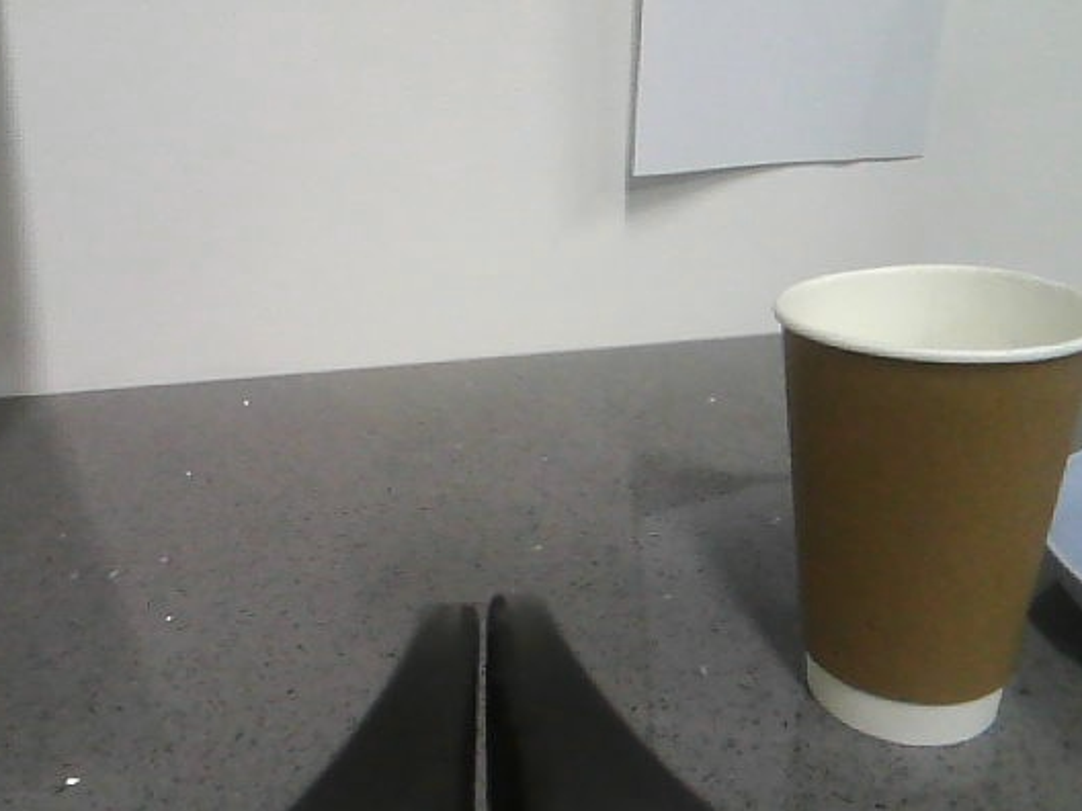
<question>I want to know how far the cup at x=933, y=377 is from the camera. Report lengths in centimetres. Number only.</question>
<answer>26.3</answer>
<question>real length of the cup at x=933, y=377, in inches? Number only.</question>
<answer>5.8</answer>
